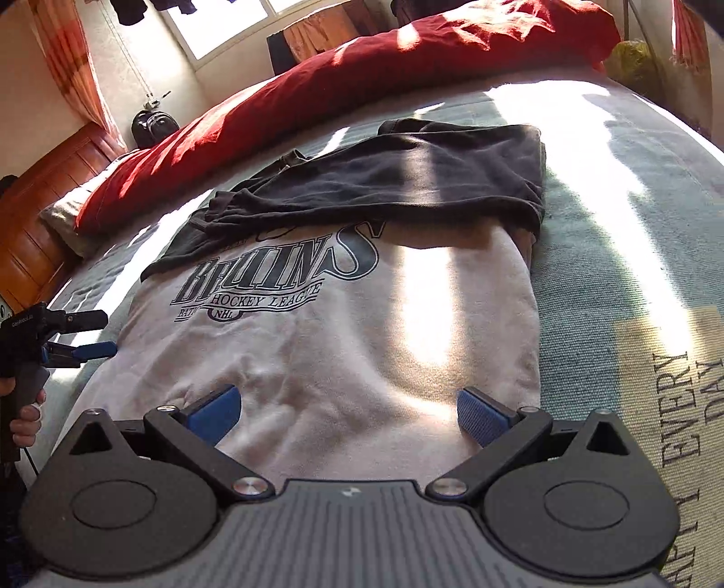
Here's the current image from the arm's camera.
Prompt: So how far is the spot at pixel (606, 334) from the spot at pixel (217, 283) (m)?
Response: about 0.298 m

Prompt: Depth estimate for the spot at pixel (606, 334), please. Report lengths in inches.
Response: about 5.1 in

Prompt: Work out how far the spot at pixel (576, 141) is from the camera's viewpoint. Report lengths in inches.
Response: about 9.6 in

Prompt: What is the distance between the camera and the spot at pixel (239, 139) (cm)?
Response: about 66.8 cm

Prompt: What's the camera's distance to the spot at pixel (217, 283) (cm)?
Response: about 29.4 cm

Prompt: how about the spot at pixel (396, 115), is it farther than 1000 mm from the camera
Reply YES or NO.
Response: NO

